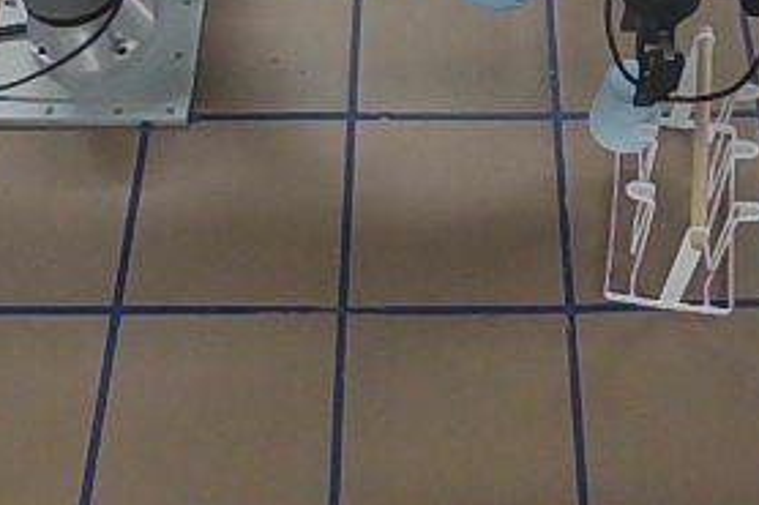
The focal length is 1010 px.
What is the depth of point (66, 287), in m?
1.073
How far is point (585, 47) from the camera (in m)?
1.226
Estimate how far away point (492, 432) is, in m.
0.998
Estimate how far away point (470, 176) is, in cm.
114.1
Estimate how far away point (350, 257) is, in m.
1.089
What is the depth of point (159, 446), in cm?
99.2
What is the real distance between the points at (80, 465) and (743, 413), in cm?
65.4
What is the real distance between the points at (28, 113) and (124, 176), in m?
0.146
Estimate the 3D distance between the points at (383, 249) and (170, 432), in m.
0.284
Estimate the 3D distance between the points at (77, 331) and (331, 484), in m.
0.315
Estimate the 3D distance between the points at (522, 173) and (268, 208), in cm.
28.7
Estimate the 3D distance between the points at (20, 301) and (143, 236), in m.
0.141
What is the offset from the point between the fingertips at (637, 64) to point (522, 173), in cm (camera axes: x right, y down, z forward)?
-10.5, 11.0, 13.6
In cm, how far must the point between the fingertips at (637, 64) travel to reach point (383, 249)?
33.4
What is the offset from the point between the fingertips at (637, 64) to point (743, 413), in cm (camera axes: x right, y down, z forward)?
10.5, 34.8, -0.5
